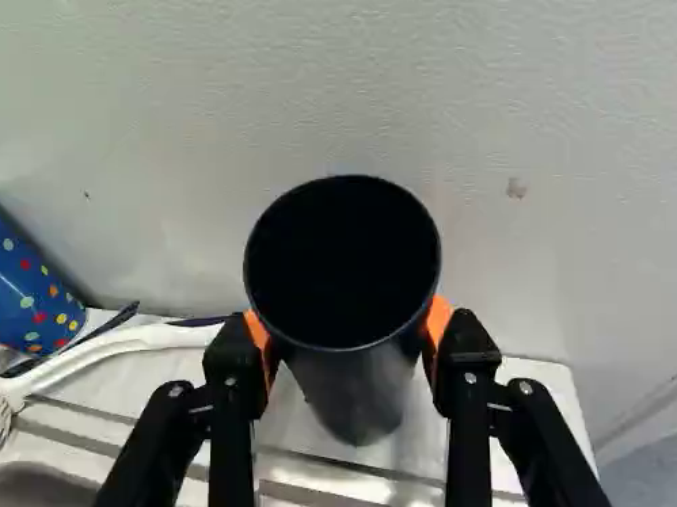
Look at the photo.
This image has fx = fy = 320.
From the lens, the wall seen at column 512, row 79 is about 11.8 centimetres away.
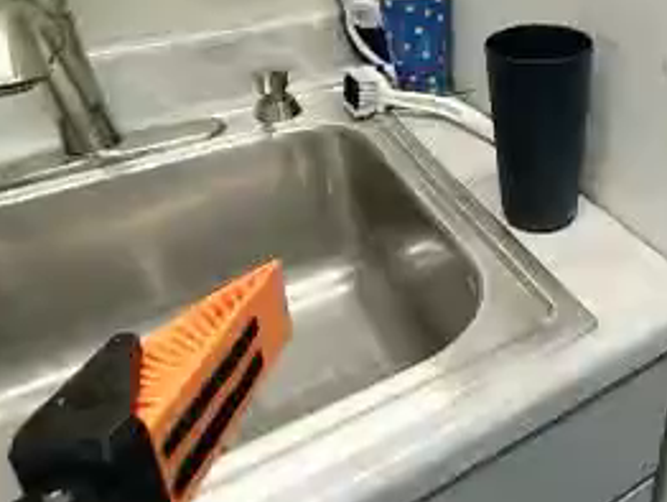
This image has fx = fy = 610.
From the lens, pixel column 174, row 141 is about 74.7 centimetres away.
